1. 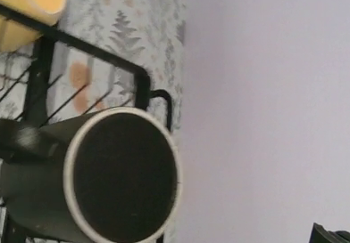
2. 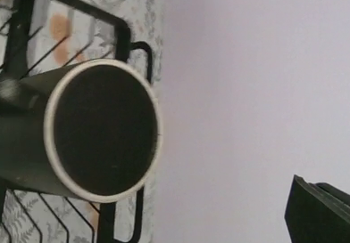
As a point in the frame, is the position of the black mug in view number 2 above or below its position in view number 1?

above

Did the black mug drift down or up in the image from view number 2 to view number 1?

down

